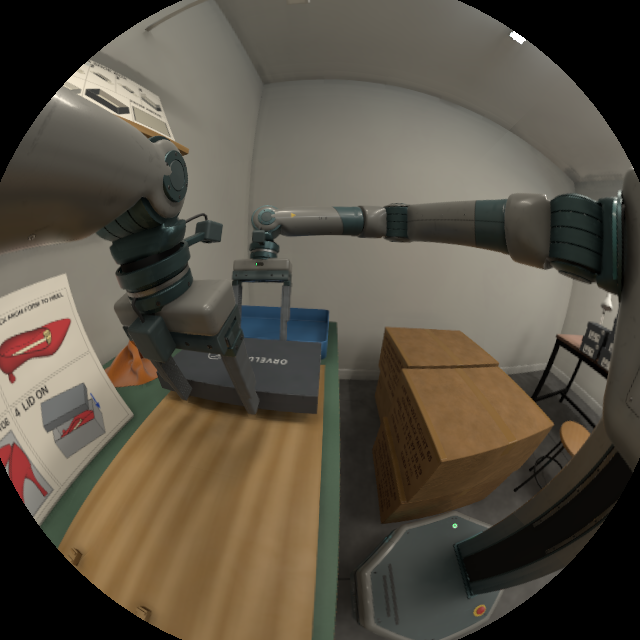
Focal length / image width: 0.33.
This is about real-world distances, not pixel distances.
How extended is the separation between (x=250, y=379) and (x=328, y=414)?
17.2 centimetres

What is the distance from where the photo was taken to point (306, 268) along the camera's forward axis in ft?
4.803

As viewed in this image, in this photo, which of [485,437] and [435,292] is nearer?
[485,437]

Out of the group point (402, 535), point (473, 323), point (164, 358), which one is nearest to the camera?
point (164, 358)

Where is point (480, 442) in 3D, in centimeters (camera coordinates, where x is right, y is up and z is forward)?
(48.2, -36.8, 42.3)

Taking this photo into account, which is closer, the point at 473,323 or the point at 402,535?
the point at 402,535

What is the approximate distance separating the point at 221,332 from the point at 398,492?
824 mm

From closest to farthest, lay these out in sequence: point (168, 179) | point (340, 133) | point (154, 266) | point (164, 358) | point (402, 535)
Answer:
1. point (168, 179)
2. point (154, 266)
3. point (164, 358)
4. point (402, 535)
5. point (340, 133)

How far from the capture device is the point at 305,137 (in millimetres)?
1120

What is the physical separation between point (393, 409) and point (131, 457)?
961 mm

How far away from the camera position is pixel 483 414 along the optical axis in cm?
52.9

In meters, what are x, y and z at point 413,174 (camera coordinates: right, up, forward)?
(0.679, 1.057, 1.164)

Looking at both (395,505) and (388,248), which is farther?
(388,248)

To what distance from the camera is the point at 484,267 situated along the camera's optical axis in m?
1.339

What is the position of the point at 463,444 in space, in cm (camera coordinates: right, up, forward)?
(41.6, -36.1, 43.3)

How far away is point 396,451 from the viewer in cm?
72.9

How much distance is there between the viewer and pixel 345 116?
1.033 metres

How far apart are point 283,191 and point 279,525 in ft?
5.299

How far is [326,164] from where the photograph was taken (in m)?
1.194

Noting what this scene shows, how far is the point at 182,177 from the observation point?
0.105 meters

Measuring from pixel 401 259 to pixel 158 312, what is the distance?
4.959 feet

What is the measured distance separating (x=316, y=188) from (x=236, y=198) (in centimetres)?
54.8

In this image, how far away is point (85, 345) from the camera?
196 mm
